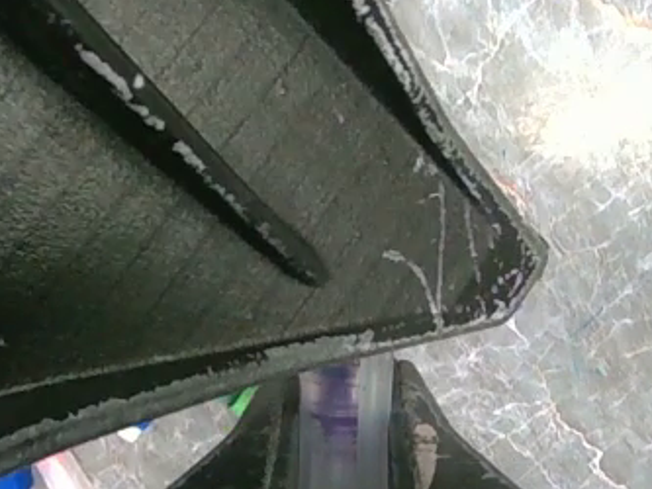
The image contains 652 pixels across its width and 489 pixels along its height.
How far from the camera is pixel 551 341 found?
283 mm

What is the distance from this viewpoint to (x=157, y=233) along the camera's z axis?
80 millimetres

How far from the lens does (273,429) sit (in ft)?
0.35

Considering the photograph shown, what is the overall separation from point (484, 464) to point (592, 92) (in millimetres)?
188

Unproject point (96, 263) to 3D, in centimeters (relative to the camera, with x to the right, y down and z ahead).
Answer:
(-2.0, 0.2, 7.7)

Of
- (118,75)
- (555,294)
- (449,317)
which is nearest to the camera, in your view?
(118,75)

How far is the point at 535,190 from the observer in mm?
268

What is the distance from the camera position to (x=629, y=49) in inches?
9.97

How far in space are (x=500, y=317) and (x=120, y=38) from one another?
6.2 centimetres

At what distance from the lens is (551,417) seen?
29.2cm

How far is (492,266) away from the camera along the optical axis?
107 millimetres

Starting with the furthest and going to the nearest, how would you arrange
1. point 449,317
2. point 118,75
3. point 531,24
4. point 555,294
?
point 555,294 → point 531,24 → point 449,317 → point 118,75

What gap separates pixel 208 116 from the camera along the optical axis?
0.255 ft

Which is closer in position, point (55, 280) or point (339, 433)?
point (55, 280)

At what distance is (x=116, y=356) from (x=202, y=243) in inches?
0.53

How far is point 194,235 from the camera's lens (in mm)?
82

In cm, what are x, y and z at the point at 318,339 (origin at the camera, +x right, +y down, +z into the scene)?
(-0.1, 1.0, 9.3)

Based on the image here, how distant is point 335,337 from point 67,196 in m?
0.03

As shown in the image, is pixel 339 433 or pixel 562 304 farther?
pixel 562 304

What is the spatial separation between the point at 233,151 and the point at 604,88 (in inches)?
8.03

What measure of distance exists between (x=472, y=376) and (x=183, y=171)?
22.7 centimetres

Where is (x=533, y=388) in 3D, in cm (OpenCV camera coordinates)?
(7.2, 5.0, 28.9)

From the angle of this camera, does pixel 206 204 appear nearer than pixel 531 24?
Yes
